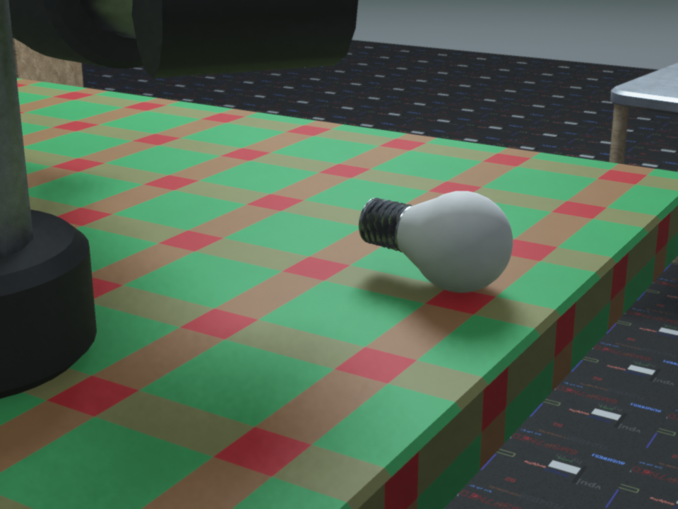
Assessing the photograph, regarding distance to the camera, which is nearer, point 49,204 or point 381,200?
point 381,200

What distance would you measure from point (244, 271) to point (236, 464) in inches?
5.11

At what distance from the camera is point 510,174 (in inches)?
19.81

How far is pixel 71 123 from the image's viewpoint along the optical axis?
0.598 meters

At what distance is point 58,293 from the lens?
0.299 metres

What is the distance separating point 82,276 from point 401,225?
0.112 meters

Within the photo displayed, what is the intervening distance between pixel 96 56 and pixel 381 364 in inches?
6.74

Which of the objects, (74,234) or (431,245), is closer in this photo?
(74,234)

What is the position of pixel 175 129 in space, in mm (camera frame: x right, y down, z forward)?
(-87, -66, 584)

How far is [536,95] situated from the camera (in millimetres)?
4234

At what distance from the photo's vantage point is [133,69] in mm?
4737

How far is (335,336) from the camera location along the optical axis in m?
0.336

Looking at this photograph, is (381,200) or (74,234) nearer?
(74,234)

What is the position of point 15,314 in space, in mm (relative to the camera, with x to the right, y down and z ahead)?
(-85, 16, 289)

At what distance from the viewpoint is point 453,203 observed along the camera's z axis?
35.5cm

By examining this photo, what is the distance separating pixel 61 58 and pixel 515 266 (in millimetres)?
195

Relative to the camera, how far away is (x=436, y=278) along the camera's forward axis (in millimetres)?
358
